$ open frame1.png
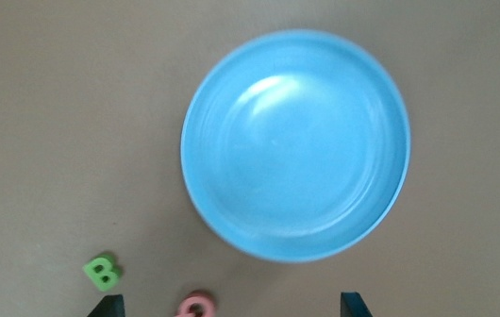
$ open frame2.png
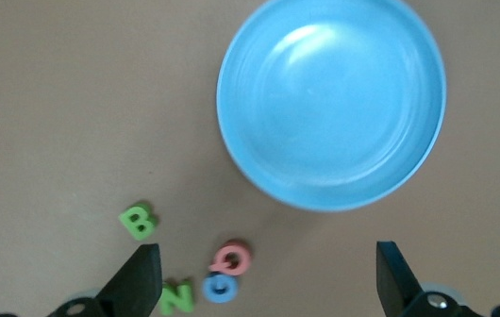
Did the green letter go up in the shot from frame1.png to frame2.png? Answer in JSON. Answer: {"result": "yes"}
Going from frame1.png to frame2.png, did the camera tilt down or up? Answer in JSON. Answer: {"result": "down"}
